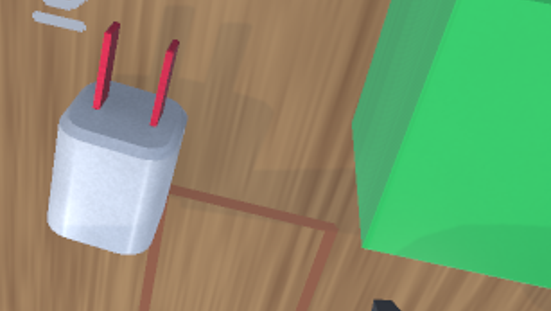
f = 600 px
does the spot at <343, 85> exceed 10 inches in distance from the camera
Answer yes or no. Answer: No.
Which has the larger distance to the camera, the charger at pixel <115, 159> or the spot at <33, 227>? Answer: spot at <33, 227>
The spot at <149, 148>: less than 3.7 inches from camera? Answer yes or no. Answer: No.
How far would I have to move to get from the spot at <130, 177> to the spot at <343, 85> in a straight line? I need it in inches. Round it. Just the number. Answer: 2
